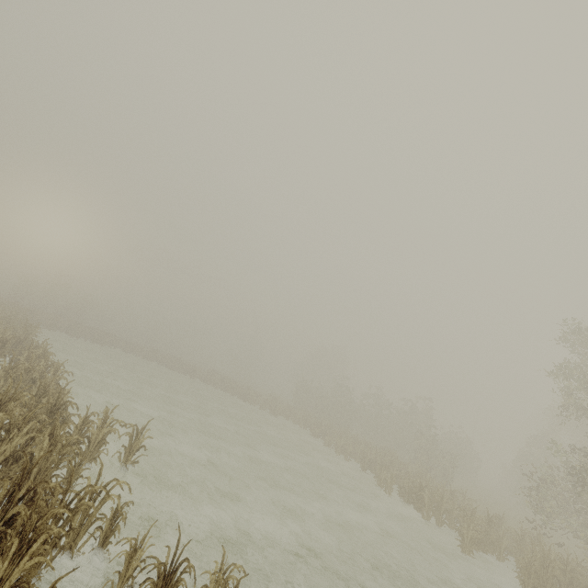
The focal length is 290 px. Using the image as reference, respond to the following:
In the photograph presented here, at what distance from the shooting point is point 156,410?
18.5 metres

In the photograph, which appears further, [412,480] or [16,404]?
[412,480]

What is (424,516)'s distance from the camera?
14750 mm

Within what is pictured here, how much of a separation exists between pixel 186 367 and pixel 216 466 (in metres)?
29.7

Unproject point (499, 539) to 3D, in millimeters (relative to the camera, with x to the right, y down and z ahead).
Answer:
(8949, 10710, 12812)

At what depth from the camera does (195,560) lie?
654 cm

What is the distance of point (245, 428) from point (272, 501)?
12.6 m

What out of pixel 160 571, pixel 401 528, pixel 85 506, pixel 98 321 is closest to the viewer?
pixel 160 571

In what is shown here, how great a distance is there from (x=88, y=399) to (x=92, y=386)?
11.0 ft

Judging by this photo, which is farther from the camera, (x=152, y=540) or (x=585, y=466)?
(x=585, y=466)

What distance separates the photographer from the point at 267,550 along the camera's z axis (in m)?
7.89

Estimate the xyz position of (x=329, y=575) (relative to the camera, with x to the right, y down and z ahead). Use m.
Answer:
(0.93, 7.43, 7.76)

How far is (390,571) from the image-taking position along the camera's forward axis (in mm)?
9070

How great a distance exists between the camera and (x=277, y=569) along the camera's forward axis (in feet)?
23.9

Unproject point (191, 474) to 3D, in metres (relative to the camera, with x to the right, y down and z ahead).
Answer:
(-3.81, 6.71, 10.93)

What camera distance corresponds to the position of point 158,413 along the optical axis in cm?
1784

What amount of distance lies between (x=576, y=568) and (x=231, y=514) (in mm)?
12567

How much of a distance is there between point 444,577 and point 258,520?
6.62 meters

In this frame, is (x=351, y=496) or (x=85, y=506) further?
(x=351, y=496)

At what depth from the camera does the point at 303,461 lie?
19.5 metres

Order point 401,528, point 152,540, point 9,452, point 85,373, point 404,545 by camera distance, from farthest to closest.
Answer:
point 85,373
point 401,528
point 404,545
point 152,540
point 9,452

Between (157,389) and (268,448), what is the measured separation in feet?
39.8
